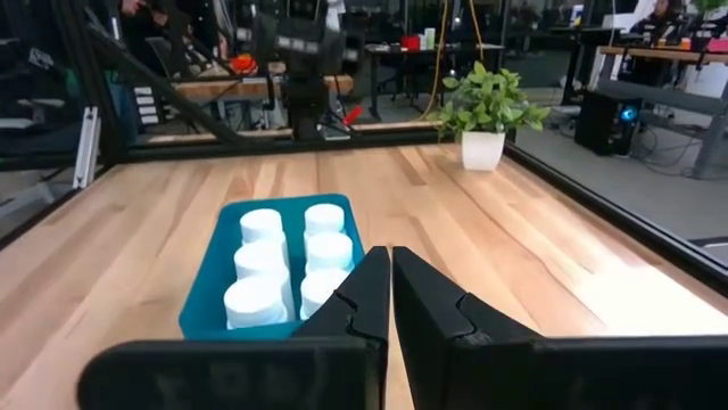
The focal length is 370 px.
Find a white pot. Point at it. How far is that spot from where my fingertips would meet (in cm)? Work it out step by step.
Where the fingertips would meet: at (397, 267), depth: about 10.9 cm
White pot: at (481, 144), depth: about 58.0 cm
Ahead = object depth - fingertip depth = 58.0 - 10.9 = 47.1 cm
Right of the fingertips: about 17.7 cm
Down from the fingertips: about -11.3 cm
Total distance = sqrt(ahead^2 + right^2 + down^2) = sqrt(47.1^2 + 17.7^2 + (-11.3)^2) = 51.6 cm
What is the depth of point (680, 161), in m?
2.91
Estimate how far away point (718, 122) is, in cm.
250.5
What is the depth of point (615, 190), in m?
2.51
